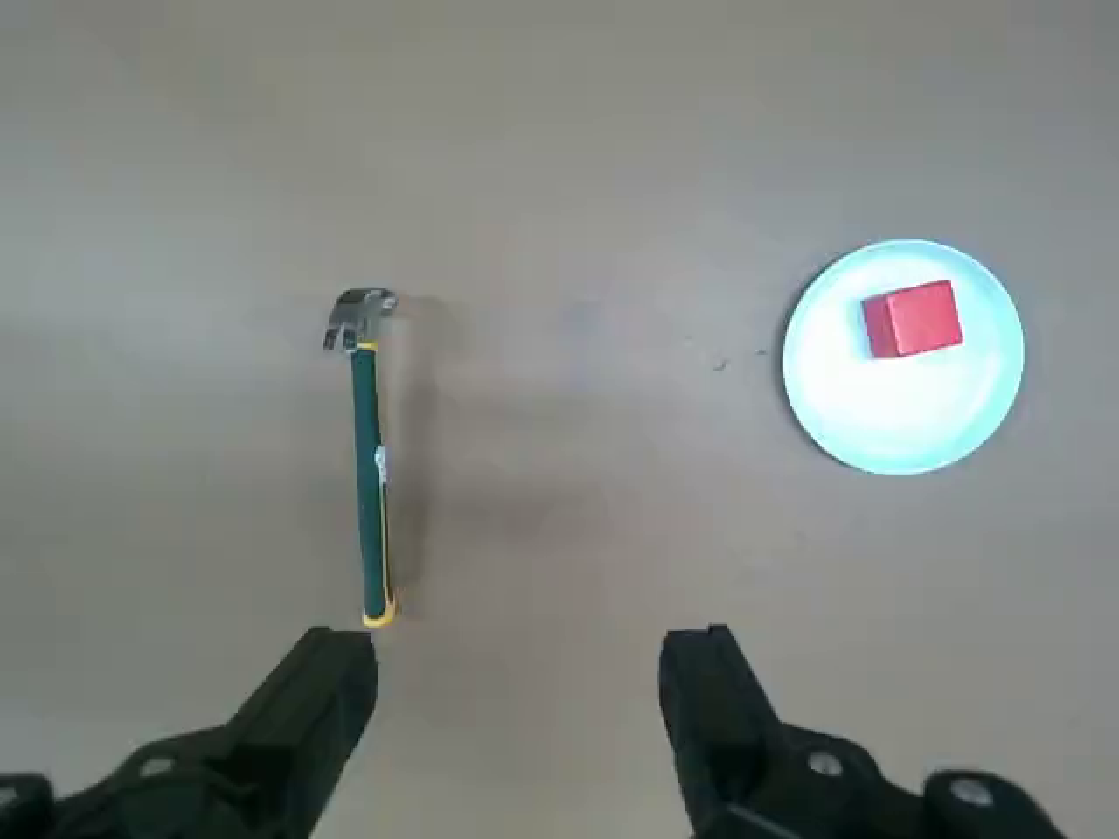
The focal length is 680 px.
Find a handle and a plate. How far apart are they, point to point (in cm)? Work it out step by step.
Handle: at (368, 423), depth: about 53.4 cm
Plate: at (911, 415), depth: about 54.6 cm
Gap in the image plane: about 43.7 cm
Depth gap = 54.6 - 53.4 = 1.2 cm
Distance = sqrt(gap in the image plane^2 + depth gap^2) = sqrt(43.7^2 + 1.2^2) = 43.7 cm
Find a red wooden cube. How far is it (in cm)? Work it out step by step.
Location: (911, 322)
Edge pixels: (904, 288), (919, 351)
Size in the image = sqrt((919 - 904)^2 + (351 - 288)^2) = 65 px
True size: about 4.7 cm
Distance from the camera = focal length * true size / size in the image = 680 * 4.7 / 65 = 49.2 cm
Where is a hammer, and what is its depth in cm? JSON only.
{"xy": [359, 313], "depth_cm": 51.4}
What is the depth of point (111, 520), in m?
0.605
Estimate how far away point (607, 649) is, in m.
0.585
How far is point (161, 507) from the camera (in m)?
0.600
